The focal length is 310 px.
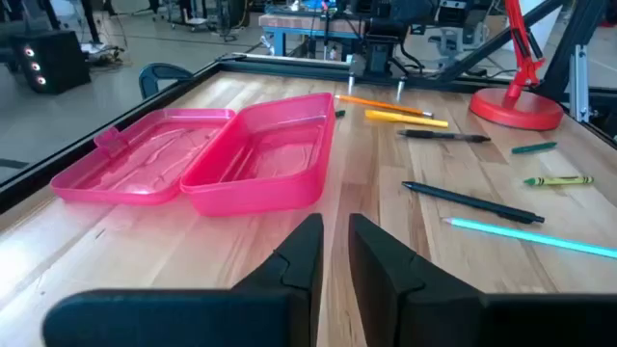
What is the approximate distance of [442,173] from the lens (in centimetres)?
39.5

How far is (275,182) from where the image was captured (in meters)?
0.28

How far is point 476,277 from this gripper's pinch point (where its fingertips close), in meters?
0.21

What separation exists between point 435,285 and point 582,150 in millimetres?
559

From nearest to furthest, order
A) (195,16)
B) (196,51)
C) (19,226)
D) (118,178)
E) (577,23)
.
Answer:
1. (19,226)
2. (118,178)
3. (577,23)
4. (196,51)
5. (195,16)

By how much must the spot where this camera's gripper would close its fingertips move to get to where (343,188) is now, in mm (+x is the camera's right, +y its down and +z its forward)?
(28, -5, 252)

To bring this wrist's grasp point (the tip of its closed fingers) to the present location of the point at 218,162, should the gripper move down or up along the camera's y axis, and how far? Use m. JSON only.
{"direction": "up", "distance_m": 0.035}

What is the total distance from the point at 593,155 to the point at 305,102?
1.404 ft

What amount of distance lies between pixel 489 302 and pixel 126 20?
6.73 m

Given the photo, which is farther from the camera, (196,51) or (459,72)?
(196,51)

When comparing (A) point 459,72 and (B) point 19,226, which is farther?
(A) point 459,72

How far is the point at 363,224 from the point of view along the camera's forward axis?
0.314 feet

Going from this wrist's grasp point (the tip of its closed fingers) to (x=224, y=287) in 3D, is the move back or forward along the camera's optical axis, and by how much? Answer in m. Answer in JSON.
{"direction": "forward", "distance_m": 0.134}

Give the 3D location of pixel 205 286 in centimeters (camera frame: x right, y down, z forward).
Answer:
(-8.2, 8.6, 24.3)

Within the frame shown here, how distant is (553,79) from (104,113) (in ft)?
9.86

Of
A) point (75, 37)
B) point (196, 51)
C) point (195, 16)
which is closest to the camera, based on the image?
point (75, 37)

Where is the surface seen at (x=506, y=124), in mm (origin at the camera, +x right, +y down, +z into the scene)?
(335, -88, 529)

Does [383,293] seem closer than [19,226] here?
Yes

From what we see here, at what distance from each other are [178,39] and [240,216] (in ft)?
17.27

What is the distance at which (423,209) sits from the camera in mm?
334

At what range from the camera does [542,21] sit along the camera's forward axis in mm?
611

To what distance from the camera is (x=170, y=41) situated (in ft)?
14.80

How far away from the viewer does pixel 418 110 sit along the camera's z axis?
0.56m

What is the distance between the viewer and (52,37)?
2766mm

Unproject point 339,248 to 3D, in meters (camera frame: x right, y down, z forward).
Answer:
(0.026, 0.065, 0.283)

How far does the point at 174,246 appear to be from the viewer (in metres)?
0.28

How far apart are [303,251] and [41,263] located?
29.0 cm
